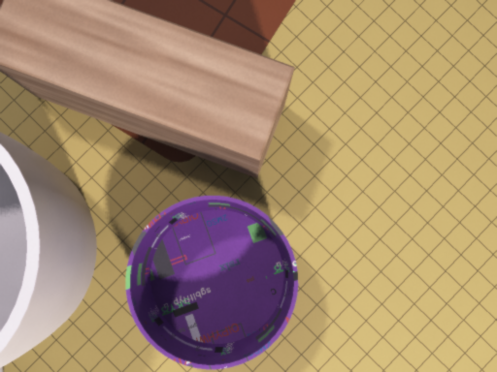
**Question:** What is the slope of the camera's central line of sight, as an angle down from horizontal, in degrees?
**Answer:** 85

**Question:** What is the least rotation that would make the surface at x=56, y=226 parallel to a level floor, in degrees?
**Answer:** 90

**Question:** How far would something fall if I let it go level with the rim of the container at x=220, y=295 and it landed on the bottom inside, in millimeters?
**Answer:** 42

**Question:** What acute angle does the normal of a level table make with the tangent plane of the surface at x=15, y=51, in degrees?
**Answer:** 90

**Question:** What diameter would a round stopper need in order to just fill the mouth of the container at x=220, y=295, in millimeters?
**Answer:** 61

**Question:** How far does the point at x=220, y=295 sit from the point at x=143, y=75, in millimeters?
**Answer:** 104

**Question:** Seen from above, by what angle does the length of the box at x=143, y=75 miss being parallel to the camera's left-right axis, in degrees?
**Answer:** 20

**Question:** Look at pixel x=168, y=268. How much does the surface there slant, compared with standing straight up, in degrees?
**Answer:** 90

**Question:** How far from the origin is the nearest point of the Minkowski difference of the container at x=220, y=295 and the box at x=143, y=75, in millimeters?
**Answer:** 15

